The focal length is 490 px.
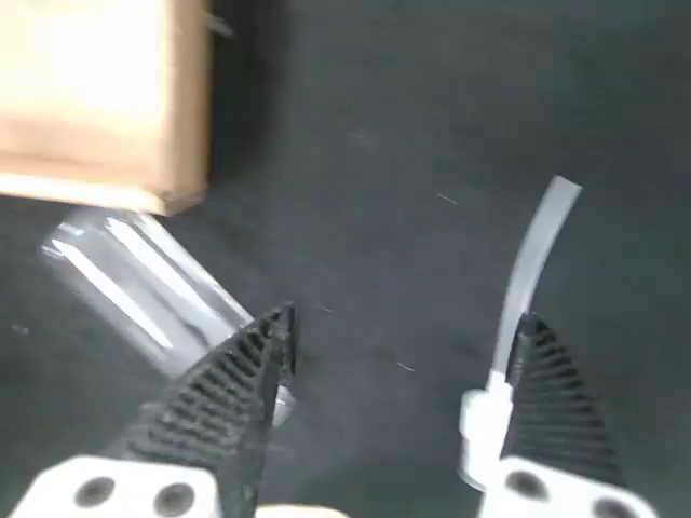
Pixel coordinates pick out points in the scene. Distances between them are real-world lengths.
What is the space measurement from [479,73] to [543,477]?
6.53 inches

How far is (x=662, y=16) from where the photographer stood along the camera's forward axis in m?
0.192

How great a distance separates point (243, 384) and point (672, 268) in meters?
0.204

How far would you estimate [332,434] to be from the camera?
0.794 feet

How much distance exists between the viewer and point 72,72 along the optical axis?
20.2cm

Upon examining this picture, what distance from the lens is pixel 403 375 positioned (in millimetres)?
234

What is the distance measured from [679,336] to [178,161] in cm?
23.1

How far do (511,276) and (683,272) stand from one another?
0.076m

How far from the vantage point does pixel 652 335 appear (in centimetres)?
22.5

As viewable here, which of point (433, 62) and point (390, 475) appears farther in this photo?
point (390, 475)

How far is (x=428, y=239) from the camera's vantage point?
21.7cm

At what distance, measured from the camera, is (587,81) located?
199 mm

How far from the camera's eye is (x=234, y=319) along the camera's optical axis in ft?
0.746

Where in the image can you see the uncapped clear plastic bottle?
[139,285]

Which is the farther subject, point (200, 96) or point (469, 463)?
point (469, 463)

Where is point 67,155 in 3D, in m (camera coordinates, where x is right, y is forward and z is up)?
(-0.117, 0.212, 0.042)

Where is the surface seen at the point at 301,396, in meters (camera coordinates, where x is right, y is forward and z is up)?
(-0.018, 0.237, -0.069)
